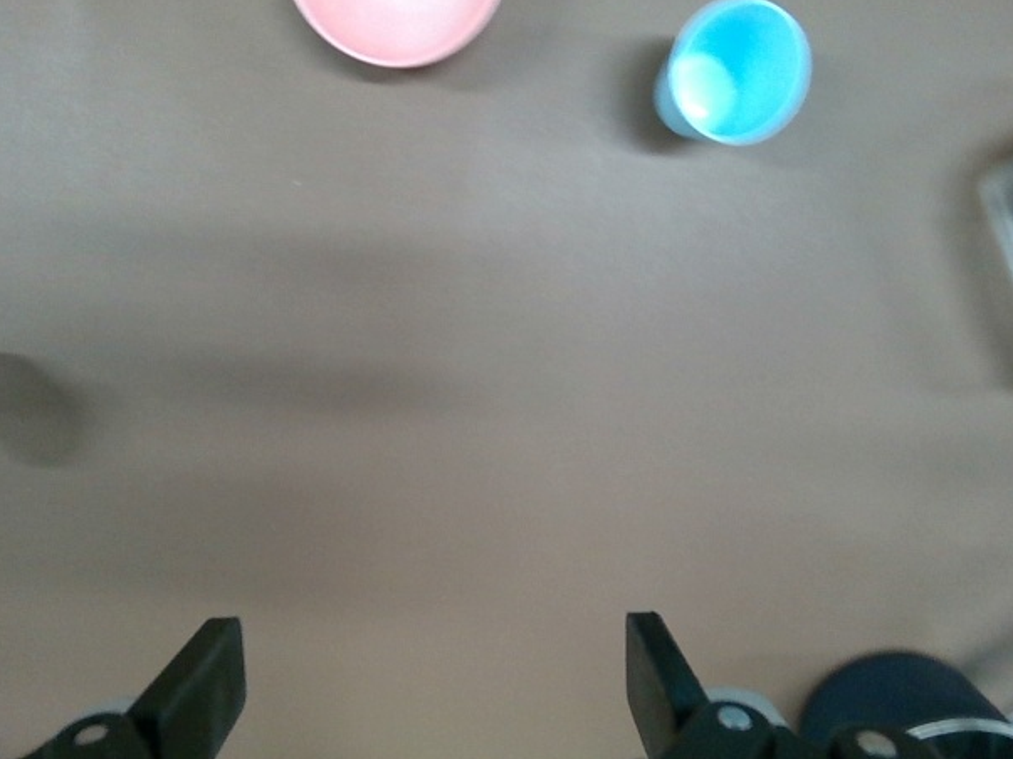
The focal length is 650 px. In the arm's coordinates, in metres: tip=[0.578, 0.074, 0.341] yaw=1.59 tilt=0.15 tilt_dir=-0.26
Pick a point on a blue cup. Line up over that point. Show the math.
Blue cup: at (733, 84)
Spot straight below the gripper: (479, 349)
Gap right in the image ≈ 0.171 m
Gap up in the image ≈ 0.181 m
Image right, in the arm's axes = (cos(yaw), sin(yaw)) = (cos(1.59), sin(1.59)) = (-0.019, 1.000)
Image up, in the arm's axes = (-sin(yaw), cos(yaw)) = (-1.000, -0.019)
Move = gap right · image right + gap up · image up = 0.171 · (-0.019, 1.000) + 0.181 · (-1.000, -0.019) = (-0.184, 0.168) m
New position = tip + move = (0.578, 0.074) + (-0.184, 0.168) = (0.394, 0.242) m
Distance to move = √((-0.184)² + 0.168²) = 0.249 m
Lined up before moving (within 0.02 m)? 0.249 ≥ 0.02, so no
